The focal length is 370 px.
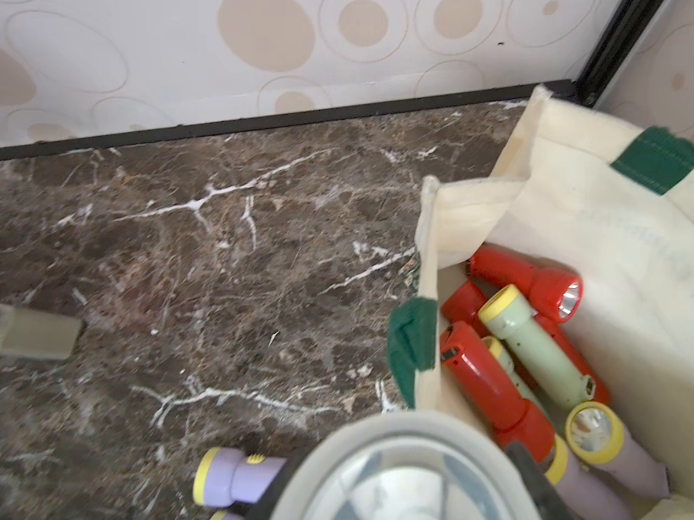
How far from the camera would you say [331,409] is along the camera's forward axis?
0.404 metres

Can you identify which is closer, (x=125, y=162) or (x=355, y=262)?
(x=355, y=262)

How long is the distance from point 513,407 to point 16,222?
617 millimetres

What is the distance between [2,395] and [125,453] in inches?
6.12

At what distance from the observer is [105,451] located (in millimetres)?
432

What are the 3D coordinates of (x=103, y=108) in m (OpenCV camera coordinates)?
(-0.316, -0.188, 0.549)

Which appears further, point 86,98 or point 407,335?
point 86,98

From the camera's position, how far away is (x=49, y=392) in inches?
18.13

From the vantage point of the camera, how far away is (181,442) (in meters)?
0.421

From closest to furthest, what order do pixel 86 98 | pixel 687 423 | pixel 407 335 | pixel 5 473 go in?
pixel 407 335 < pixel 687 423 < pixel 5 473 < pixel 86 98

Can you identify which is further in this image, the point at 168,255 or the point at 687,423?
the point at 168,255

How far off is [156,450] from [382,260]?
11.88 inches

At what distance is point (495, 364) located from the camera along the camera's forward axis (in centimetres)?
29.6

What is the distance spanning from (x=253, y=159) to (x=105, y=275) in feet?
0.707

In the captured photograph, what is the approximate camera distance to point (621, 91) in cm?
44.4

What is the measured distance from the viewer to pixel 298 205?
1.582ft

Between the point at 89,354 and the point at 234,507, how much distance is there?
9.06 inches

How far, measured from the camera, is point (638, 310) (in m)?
0.276

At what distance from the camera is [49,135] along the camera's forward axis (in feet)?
1.924

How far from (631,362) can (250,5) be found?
51.0 cm

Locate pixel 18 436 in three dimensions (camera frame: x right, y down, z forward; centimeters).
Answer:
(-33.6, 17.3, 45.2)

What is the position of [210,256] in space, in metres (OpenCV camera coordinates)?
(-0.159, -0.004, 0.480)

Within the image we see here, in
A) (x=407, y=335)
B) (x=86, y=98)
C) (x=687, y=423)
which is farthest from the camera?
(x=86, y=98)
